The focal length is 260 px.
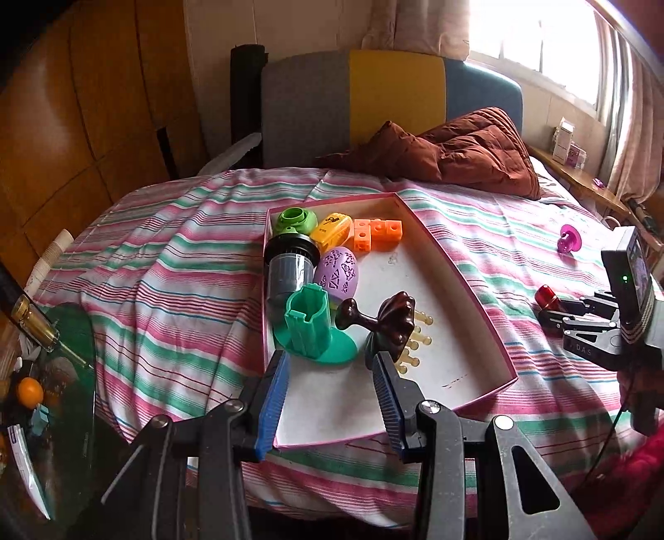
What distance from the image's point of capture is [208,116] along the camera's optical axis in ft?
3.531

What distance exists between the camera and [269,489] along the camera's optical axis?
0.144 meters

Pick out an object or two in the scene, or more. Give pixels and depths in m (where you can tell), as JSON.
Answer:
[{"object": "bottle", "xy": [35, 326]}, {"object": "green stand", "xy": [309, 330], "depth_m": 0.179}, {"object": "pink-rimmed shallow box", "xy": [461, 287], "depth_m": 0.228}, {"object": "orange", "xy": [30, 393]}, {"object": "brown massage brush", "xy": [394, 320], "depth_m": 0.169}, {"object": "brown quilt", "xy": [448, 152]}]

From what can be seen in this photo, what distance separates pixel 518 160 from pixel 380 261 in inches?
20.03

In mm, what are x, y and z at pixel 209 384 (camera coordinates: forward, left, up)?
(197, 107, -84)

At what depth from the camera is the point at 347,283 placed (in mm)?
238

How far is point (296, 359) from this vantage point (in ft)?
0.695

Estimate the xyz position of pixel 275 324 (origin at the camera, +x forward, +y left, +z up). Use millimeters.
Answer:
(225, 49, -31)

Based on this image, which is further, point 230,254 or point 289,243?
point 230,254

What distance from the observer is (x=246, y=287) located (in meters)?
0.279

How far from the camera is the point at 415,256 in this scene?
292 mm

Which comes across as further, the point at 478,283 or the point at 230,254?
the point at 230,254

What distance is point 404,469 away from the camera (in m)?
0.148

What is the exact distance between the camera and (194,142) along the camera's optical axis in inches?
42.63

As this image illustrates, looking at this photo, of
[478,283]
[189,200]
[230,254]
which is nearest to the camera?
[478,283]

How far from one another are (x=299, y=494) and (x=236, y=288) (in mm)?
222

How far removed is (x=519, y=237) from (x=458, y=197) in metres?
0.139

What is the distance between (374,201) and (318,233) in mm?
122
